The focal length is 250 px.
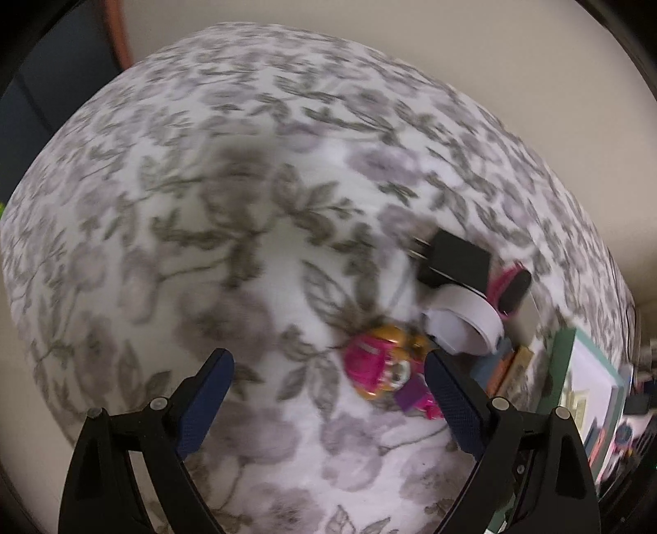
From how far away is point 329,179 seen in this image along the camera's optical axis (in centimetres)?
19.7

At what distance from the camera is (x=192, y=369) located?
0.477ft

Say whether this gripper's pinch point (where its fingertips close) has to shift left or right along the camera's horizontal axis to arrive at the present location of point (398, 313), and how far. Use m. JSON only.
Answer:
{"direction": "right", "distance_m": 0.050}

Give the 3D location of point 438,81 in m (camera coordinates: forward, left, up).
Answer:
(0.284, -0.181, 0.329)

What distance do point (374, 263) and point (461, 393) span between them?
0.121m

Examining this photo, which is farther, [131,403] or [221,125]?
[221,125]

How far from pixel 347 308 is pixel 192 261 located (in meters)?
0.116

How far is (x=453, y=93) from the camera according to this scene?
0.910 feet

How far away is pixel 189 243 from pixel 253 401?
4.78 inches

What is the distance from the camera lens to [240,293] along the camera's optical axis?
0.538 ft

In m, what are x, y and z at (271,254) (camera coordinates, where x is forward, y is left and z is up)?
(0.174, 0.040, 0.020)

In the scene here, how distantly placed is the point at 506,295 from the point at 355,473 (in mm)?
163

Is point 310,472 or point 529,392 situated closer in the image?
point 310,472

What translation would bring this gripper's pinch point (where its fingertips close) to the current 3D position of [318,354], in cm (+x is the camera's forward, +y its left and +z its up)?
(2.9, 0.6, -1.2)

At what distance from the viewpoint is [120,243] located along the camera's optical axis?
16.0 cm

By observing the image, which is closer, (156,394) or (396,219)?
(156,394)

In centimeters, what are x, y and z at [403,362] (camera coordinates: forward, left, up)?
(13.6, -4.4, -4.6)

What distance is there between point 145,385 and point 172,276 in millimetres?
85

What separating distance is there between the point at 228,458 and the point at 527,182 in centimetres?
43.9

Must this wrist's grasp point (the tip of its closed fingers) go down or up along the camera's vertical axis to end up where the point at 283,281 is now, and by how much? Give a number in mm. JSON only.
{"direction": "up", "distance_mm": 35}

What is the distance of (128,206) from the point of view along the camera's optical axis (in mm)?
170

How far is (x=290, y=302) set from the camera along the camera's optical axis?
16.7 cm

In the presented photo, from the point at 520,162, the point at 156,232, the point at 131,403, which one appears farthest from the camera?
the point at 520,162

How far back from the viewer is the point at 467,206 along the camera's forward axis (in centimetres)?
20.9

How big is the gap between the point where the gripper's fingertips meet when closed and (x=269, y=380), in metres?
0.051

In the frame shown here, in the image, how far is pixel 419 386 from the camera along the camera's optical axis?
13.1 cm

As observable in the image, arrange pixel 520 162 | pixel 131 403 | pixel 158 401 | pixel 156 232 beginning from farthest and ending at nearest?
1. pixel 520 162
2. pixel 156 232
3. pixel 131 403
4. pixel 158 401
